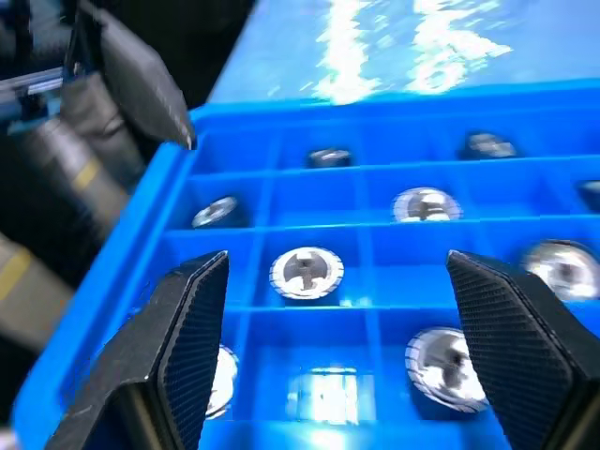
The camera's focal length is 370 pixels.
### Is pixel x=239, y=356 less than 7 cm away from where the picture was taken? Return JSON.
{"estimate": false}

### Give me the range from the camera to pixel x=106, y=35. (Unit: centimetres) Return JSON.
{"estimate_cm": 13.1}

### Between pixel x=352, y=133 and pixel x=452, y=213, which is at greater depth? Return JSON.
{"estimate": "pixel x=352, y=133"}

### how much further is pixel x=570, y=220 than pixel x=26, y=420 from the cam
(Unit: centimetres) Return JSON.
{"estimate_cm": 5.8}

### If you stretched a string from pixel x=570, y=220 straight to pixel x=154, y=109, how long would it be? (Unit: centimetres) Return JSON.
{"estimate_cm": 19.4}

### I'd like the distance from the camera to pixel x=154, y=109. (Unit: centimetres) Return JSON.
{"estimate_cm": 12.9}

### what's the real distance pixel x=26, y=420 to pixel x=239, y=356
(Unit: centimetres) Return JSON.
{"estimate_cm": 7.2}

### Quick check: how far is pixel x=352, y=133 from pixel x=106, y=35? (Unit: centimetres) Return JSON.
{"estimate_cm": 15.6}

